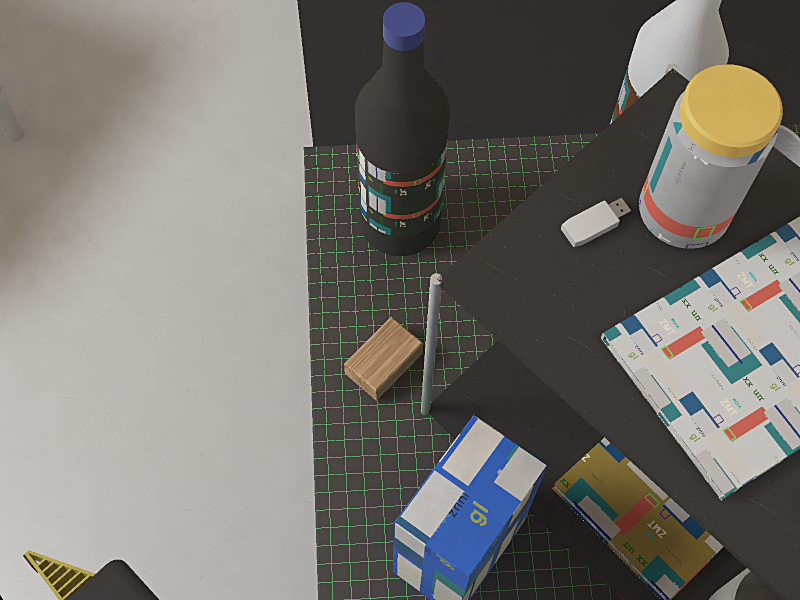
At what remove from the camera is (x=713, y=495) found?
29.00 inches

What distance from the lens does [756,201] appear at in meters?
0.823

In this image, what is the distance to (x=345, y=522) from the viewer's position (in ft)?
3.279

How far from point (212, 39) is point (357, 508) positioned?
1.170 m

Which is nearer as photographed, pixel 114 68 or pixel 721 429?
pixel 721 429

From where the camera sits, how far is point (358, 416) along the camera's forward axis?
40.88 inches

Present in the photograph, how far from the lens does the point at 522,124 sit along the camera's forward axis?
170.8cm

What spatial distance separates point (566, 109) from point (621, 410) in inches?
38.79

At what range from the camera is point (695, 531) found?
977 millimetres

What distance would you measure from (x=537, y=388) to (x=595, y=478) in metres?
0.097

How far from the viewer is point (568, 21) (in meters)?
1.496

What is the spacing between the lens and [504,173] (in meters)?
1.141

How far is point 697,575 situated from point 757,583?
0.047m

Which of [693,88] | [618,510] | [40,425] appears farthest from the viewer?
[40,425]

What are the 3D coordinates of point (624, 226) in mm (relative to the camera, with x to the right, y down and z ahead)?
(154, -50, 814)

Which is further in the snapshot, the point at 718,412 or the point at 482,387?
the point at 482,387

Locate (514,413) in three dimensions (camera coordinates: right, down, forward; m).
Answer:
(0.100, 0.099, 1.033)
